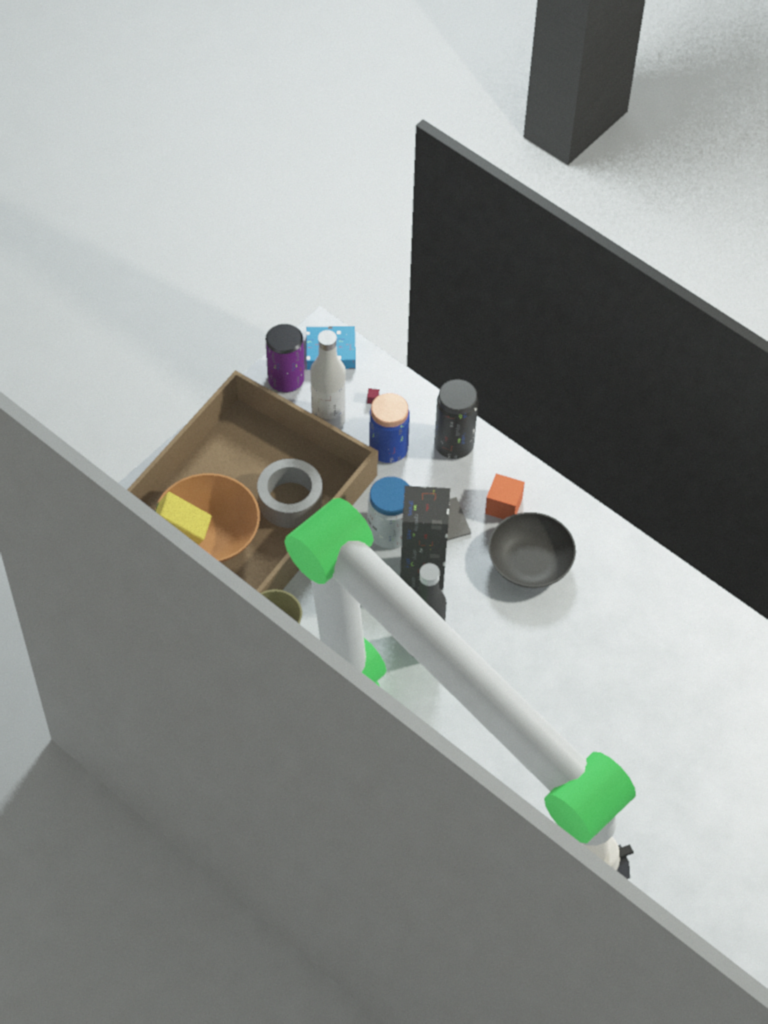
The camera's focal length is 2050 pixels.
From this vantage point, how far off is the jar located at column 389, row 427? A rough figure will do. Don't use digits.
three hundred forty-six centimetres
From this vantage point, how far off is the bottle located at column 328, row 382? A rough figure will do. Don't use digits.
three hundred forty-six centimetres
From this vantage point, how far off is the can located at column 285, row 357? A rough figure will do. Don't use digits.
three hundred fifty-three centimetres
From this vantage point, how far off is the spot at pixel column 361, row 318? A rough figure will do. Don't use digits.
four hundred fifty centimetres
